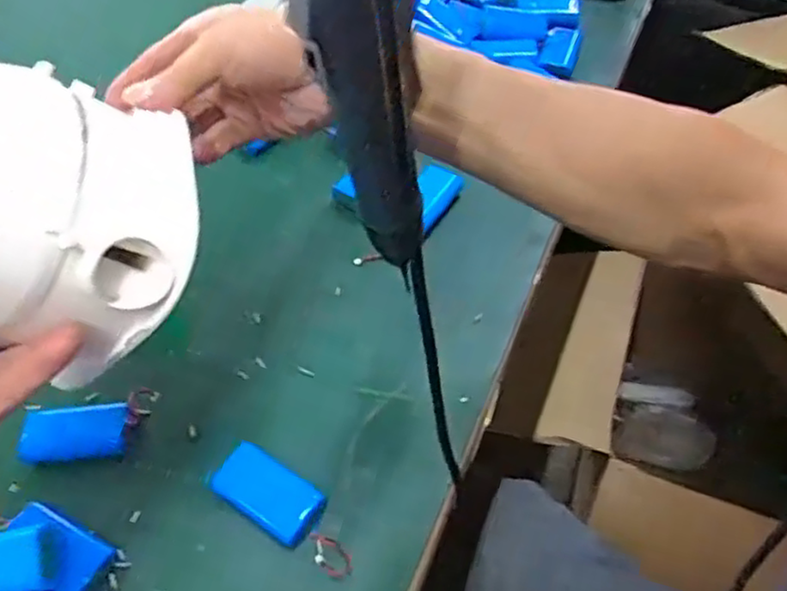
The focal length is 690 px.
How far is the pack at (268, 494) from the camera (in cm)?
44.3
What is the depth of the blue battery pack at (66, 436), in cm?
46.6
